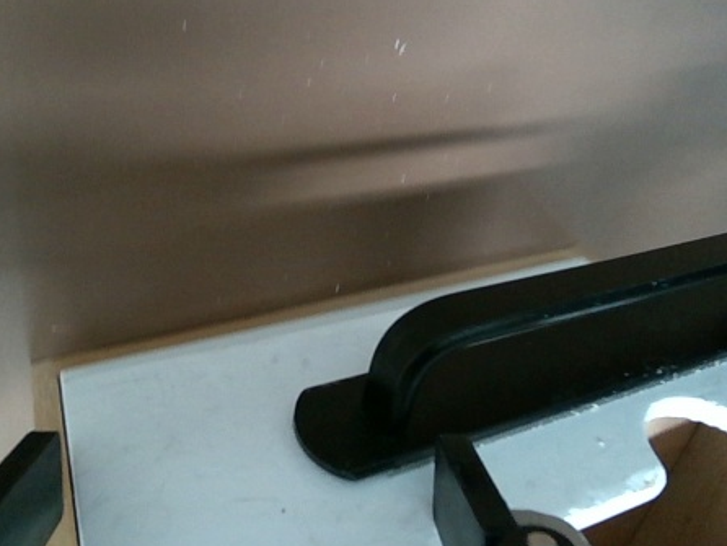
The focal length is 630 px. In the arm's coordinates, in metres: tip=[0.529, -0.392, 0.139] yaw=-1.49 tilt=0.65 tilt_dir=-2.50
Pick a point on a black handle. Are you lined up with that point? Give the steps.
Black handle: pixel (577, 334)
Going straight down, the gripper lands at: (138, 173)
Gap right in the picture: about 0.150 m
Gap up in the picture: about -0.047 m
Picture right, in the arm's axes = (cos(yaw), sin(yaw)) = (cos(-1.49), sin(-1.49)) = (0.081, -0.997)
Picture up, in the arm's axes = (-sin(yaw), cos(yaw)) = (0.997, 0.081)
Move = gap right * picture right + gap up * picture up = 0.150 * (0.081, -0.997) + (-0.047) * (0.997, 0.081) = (-0.035, -0.153) m
New position = tip + move = (0.529, -0.392) + (-0.035, -0.153) = (0.494, -0.545) m
Length of the move = sqrt((-0.035)^2 + (-0.153)^2) = 0.157 m
Lined up (within 0.02 m)? 0.157 >= 0.02, so no
